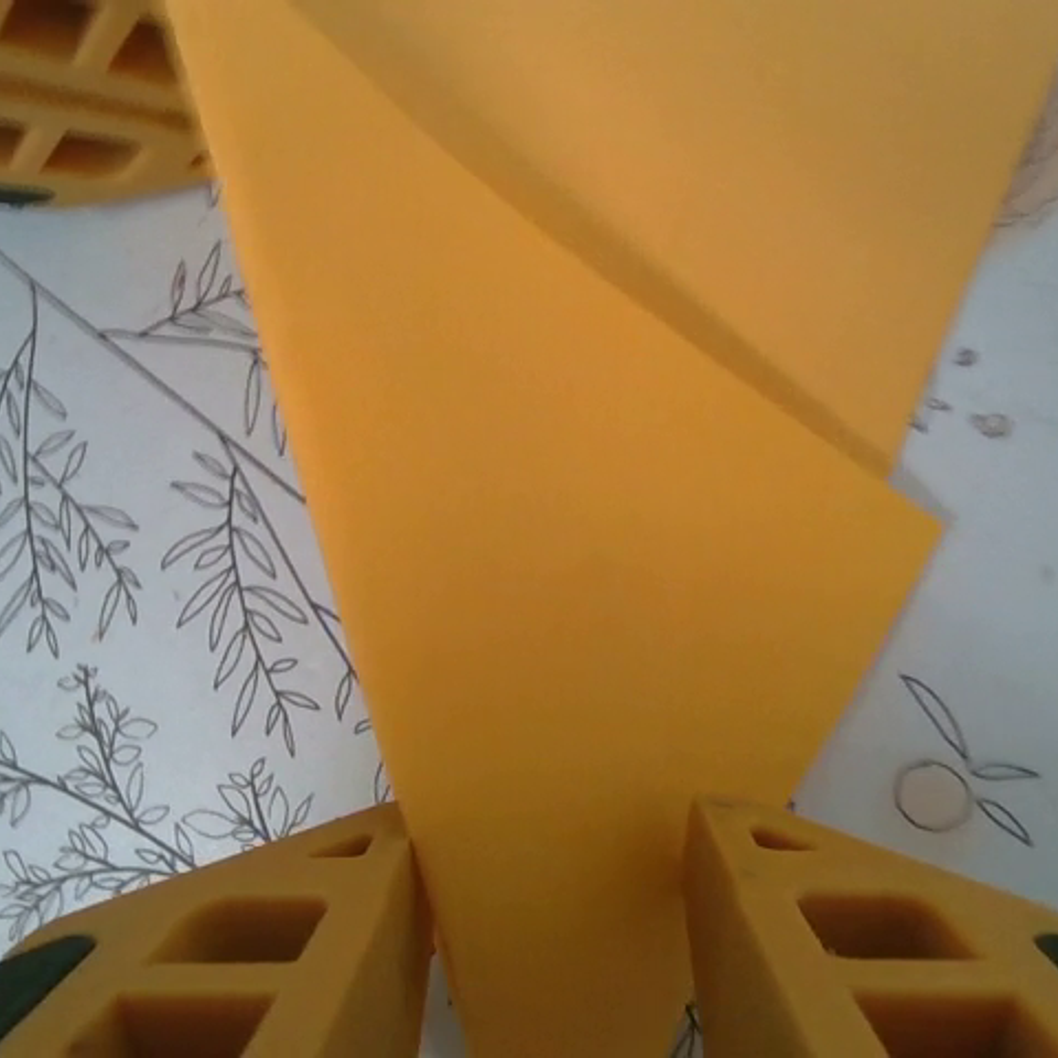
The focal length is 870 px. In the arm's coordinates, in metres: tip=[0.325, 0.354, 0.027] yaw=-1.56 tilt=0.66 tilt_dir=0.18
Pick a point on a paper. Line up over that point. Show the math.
Paper: at (620, 585)
Spot straight below the gripper: (560, 843)
Error right in the image ≈ 0.007 m
Error up in the image ≈ 0.028 m
Image right, in the arm's axes = (cos(yaw), sin(yaw)) = (cos(-1.56), sin(-1.56)) = (0.011, -1.000)
Image up, in the arm's axes = (-sin(yaw), cos(yaw)) = (1.000, 0.011)
Move = error right × image right + error up × image up = 0.007 × (0.011, -1.000) + 0.028 × (1.000, 0.011) = (0.028, -0.007) m
Target = tip + move = (0.325, 0.354) + (0.028, -0.007) = (0.353, 0.347) m
Distance to move = √(0.028² + (-0.007)²) = 0.029 m
Lined up before moving (within 0.02 m)? 0.029 ≥ 0.02, so no
